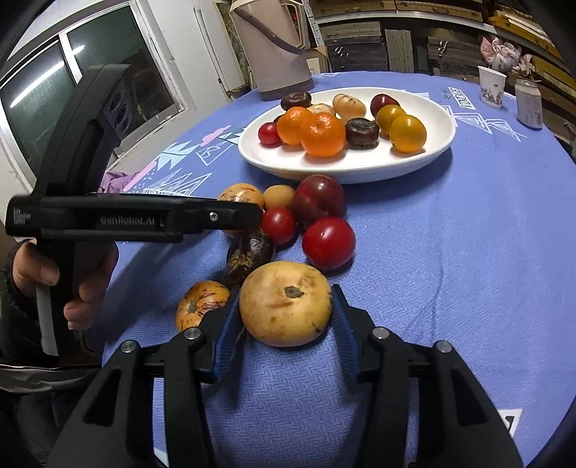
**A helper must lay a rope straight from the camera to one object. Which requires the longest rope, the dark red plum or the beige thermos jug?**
The beige thermos jug.

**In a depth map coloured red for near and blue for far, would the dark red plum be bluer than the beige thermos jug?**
No.

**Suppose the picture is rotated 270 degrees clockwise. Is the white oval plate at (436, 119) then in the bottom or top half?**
Top.

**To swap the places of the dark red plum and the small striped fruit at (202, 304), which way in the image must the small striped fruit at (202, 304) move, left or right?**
Right.

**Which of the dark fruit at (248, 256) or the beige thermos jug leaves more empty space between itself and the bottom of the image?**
The beige thermos jug.

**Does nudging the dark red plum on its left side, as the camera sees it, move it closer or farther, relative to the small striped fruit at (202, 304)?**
Farther.

